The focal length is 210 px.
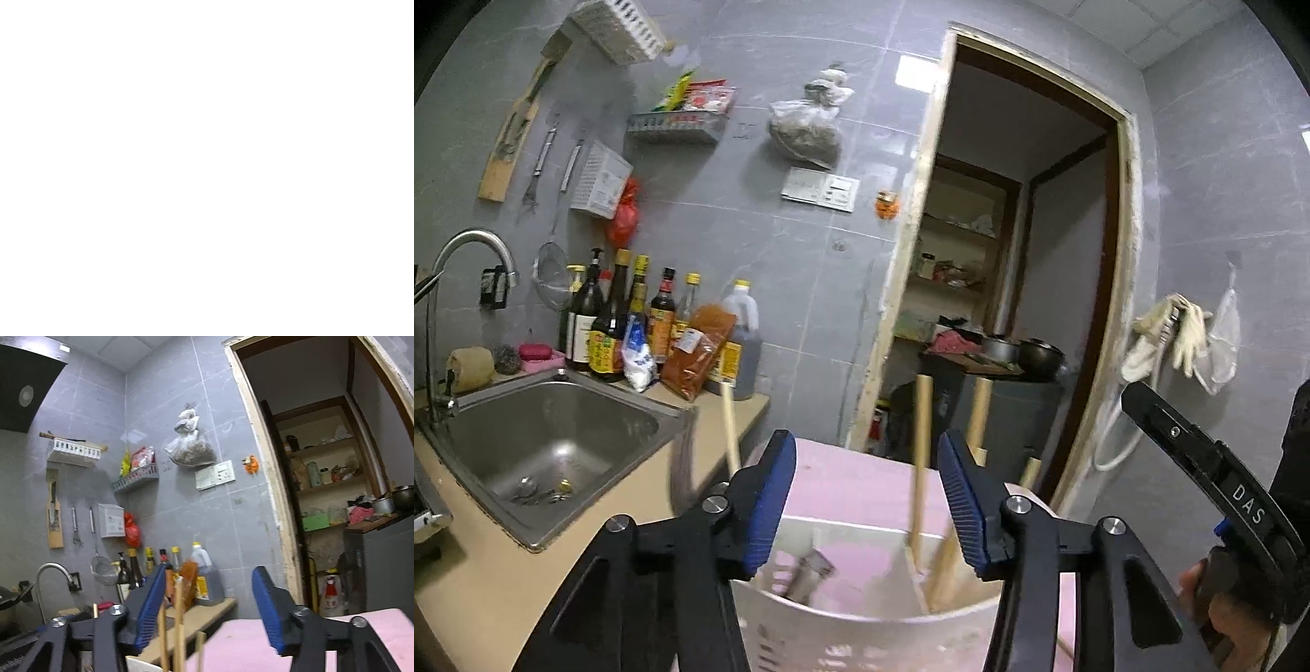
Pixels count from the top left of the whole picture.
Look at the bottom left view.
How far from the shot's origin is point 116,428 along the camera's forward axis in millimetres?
1122

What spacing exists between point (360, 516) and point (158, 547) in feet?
4.96

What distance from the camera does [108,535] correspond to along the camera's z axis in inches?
34.13

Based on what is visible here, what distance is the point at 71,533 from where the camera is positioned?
760mm

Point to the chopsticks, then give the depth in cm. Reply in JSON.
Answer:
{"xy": [180, 642], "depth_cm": 16.0}

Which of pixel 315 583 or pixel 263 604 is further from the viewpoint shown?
pixel 315 583

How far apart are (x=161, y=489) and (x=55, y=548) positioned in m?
0.57

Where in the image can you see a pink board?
(326, 655)

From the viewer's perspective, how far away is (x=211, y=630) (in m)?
0.62

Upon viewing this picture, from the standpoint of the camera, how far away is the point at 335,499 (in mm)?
1716

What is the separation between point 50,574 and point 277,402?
226.1 cm

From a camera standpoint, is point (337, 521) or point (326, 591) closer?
point (326, 591)

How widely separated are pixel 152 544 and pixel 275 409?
68.85 inches

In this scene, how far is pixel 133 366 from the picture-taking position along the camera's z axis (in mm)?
1240

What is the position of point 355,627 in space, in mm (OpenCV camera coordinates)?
(64, 52, 60)

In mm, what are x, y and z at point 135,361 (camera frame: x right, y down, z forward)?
(-526, -1069, 1208)

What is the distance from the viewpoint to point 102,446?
0.88m

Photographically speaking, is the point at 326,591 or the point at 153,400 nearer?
the point at 153,400

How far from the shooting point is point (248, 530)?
0.77 meters
